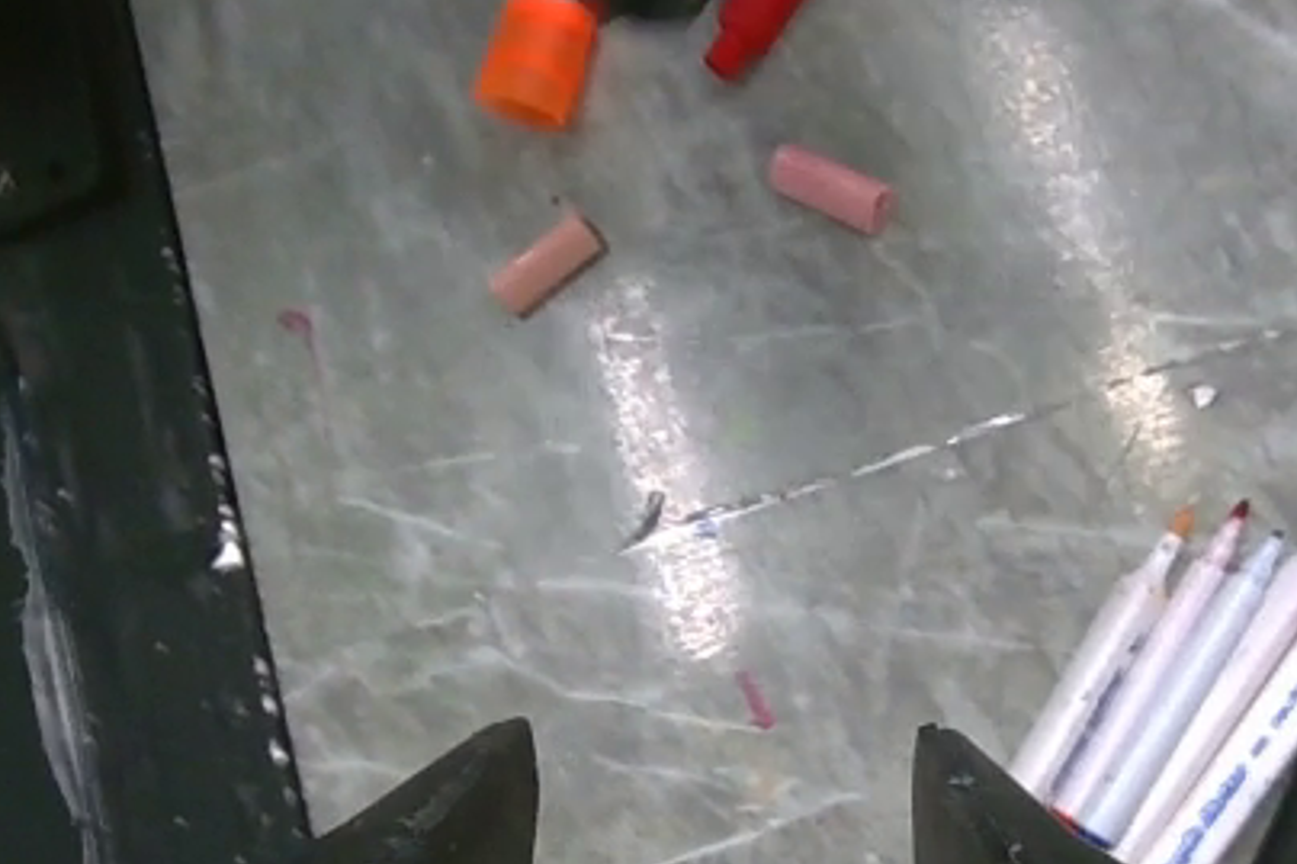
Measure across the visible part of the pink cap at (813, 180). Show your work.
Real span: about 3.4 cm
Edge pixels: (771, 161), (890, 215)
Span in the image = sqrt((890 - 771)^2 + (215 - 161)^2) = 131 px
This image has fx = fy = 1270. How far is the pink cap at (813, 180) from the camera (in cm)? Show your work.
Depth = focal length * real span / span in the image = 1270 * 3.4 / 131 = 33.0 cm
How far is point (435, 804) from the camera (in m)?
0.116
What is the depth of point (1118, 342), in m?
0.304
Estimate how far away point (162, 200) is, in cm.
37.0
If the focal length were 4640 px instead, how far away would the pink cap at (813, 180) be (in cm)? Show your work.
Depth = focal length * real span / span in the image = 4640 * 3.4 / 131 = 120.4 cm
